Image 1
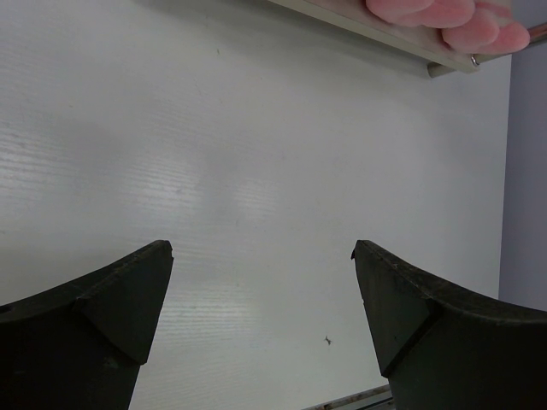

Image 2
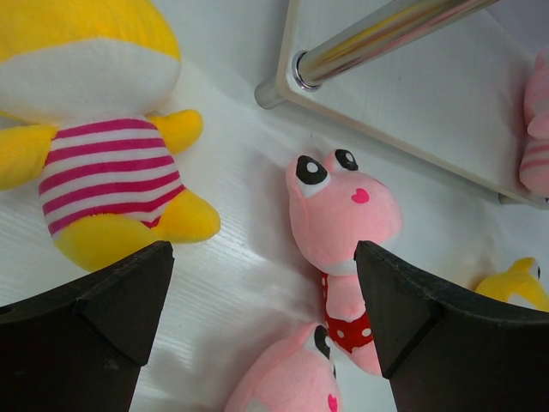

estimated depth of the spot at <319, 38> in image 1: 0.372 m
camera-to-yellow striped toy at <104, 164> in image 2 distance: 0.181 m
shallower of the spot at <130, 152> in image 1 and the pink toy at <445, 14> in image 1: the spot at <130, 152> in image 1
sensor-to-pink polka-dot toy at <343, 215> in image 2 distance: 0.259 m
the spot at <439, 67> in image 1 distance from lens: 0.512 m
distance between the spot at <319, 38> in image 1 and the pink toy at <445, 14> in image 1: 0.129 m
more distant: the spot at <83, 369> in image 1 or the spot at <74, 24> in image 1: the spot at <74, 24> in image 1
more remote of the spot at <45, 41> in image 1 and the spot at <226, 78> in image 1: the spot at <226, 78> in image 1
